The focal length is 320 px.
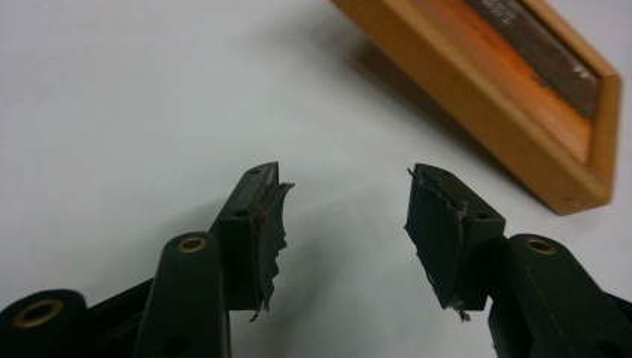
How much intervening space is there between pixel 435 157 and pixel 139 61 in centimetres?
16.0

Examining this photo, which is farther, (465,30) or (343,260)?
(465,30)

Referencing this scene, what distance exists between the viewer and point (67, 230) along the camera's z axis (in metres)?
0.12

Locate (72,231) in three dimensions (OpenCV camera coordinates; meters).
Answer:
(-0.088, 0.019, 0.115)

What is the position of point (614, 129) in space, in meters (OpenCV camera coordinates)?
(0.160, -0.027, 0.172)

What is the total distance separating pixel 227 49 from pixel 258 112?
0.163ft

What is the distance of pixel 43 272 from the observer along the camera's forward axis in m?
0.11

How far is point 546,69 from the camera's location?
177mm

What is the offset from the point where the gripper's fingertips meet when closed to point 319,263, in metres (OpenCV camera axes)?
(-0.008, 0.025, 0.012)

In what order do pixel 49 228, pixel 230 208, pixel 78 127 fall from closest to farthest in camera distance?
1. pixel 230 208
2. pixel 49 228
3. pixel 78 127

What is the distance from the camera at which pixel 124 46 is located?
0.553 ft

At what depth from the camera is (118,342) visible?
60 mm

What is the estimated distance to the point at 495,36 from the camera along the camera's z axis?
169 mm

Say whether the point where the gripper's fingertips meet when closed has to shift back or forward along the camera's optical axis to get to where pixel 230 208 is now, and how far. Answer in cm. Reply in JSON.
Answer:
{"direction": "back", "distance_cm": 3.7}

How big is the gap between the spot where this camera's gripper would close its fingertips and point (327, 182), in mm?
33

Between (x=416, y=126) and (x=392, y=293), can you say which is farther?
(x=416, y=126)

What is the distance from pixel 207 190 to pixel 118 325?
7.5 centimetres

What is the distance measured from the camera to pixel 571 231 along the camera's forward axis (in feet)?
0.51

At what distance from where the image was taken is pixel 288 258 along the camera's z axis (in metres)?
0.12

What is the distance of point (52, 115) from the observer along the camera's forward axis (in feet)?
0.46

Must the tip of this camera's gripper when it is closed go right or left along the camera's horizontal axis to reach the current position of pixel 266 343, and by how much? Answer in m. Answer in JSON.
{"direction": "left", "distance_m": 0.026}

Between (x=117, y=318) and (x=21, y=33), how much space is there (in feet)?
0.58

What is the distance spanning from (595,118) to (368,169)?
5.21 inches

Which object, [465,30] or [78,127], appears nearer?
[78,127]

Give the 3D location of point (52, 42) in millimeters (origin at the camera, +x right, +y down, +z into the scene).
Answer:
(-132, -69, 161)

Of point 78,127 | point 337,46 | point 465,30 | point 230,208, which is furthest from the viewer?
point 337,46

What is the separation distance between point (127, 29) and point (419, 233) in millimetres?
185
